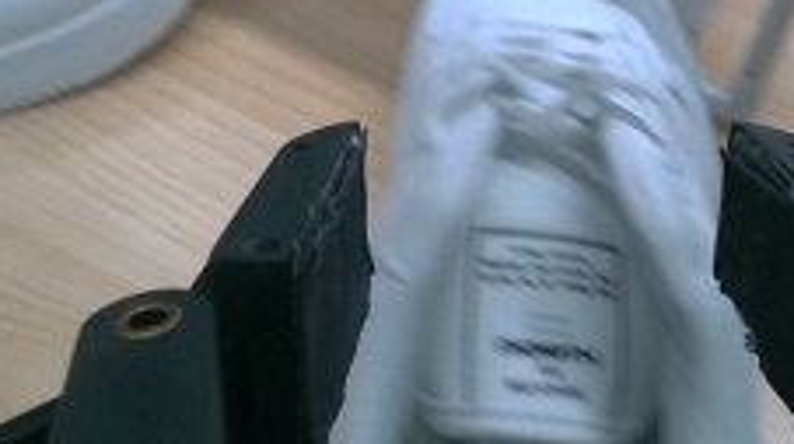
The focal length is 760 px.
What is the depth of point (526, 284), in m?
0.173
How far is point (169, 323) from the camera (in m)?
0.068
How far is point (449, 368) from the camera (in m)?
0.167
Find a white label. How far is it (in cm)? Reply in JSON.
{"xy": [543, 319], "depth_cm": 17.0}
